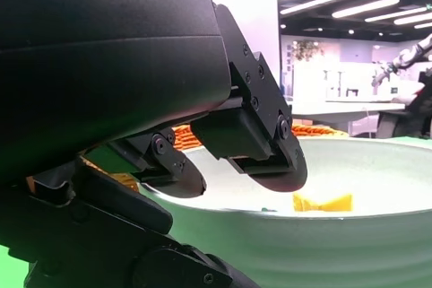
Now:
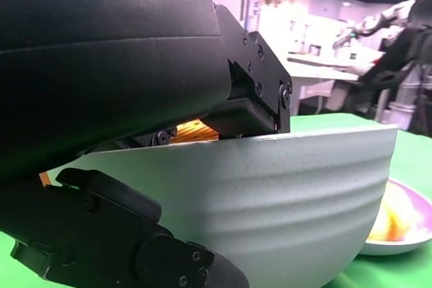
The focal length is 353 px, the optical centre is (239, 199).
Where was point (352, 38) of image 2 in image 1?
[391, 72]
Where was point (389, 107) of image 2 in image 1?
out of view
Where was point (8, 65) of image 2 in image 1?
on the gripper
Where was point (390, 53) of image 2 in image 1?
out of view
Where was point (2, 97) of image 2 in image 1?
on the gripper
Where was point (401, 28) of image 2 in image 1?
out of view
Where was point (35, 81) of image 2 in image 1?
on the gripper
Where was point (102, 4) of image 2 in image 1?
on the gripper
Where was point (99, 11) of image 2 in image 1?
on the gripper
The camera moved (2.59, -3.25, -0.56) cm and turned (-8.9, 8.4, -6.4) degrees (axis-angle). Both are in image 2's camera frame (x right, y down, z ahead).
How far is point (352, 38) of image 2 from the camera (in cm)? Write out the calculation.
In image 1: (391, 72)
Lens distortion: small
Corrected for the turn = (391, 72) rotated by (8.9, -8.4, 6.4) degrees = (357, 31)
Parallax in y = 31 - 38 = -7 px, too small to triangulate
Depth ≈ 256.7 cm
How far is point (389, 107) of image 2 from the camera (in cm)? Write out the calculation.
In image 1: out of view, so can't triangulate
Depth ≈ 288.9 cm
